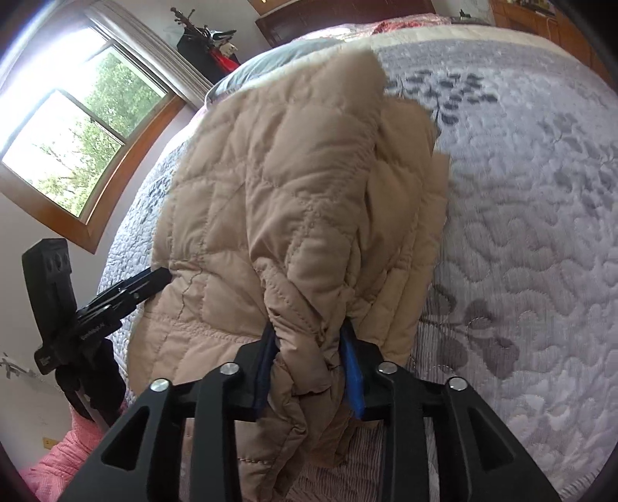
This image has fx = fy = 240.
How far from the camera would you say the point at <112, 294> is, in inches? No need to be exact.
The point at <112, 294> sits about 6 in away.
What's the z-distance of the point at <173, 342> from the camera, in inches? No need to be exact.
6 in or so.
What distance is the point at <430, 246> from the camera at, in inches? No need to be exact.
That's 5 in.
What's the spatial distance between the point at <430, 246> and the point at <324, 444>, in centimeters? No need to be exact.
That's roughly 13 cm.
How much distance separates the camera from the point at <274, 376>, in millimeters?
It's 87 mm away.
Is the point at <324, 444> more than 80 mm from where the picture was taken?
Yes.
